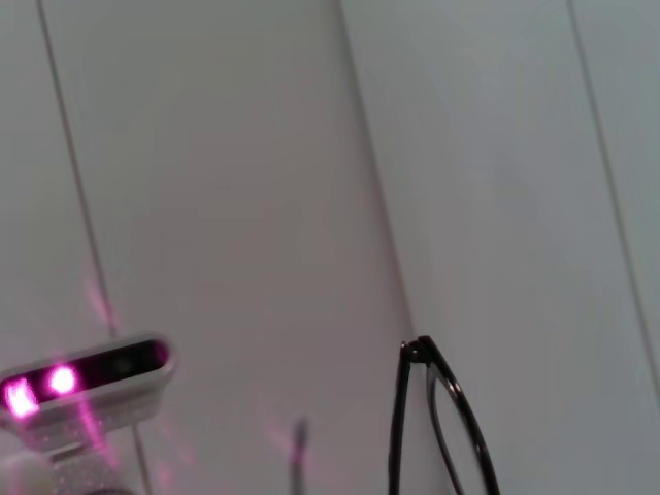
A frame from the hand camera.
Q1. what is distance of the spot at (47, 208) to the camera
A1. about 68.6 cm

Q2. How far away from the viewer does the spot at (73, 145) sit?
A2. about 68.6 cm

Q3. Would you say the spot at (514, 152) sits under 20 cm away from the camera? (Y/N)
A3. N

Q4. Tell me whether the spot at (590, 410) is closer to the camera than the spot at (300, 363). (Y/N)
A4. Y

